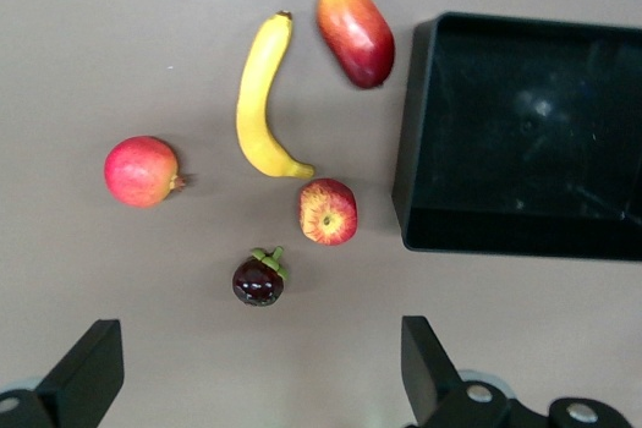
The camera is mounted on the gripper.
the dark purple fruit at x=259, y=278 depth value ... 55.4 centimetres
the dark purple fruit at x=259, y=278 measured width ... 6.4 centimetres
the apple at x=328, y=202 physical width ... 6.3 centimetres
Euclidean distance the dark purple fruit at x=259, y=278 to the banana at x=264, y=153 ... 14.8 centimetres
